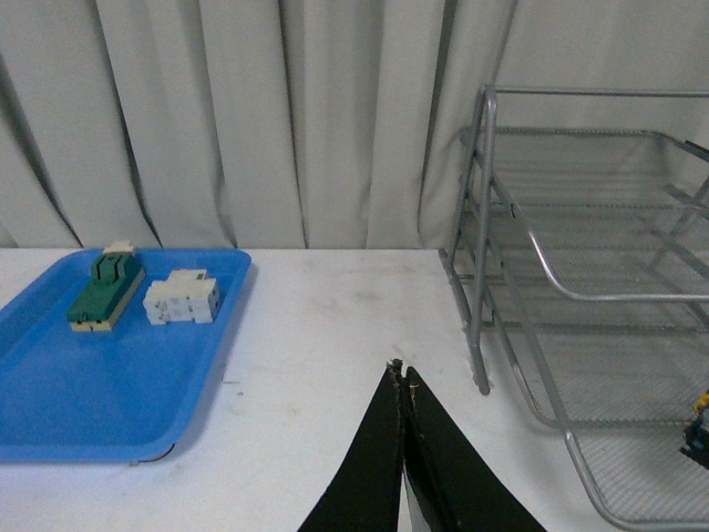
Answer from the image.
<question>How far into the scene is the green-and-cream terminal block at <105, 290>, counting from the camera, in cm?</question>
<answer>approximately 53.2 centimetres</answer>
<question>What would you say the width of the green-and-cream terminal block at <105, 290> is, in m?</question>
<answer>approximately 0.055 metres</answer>
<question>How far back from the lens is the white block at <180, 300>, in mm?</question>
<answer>approximately 512 millimetres</answer>
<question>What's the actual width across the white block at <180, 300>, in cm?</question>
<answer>approximately 8.4 centimetres</answer>
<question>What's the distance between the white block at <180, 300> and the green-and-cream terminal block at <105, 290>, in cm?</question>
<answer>approximately 10.1 centimetres</answer>
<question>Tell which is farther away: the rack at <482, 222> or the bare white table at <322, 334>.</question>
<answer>the bare white table</answer>
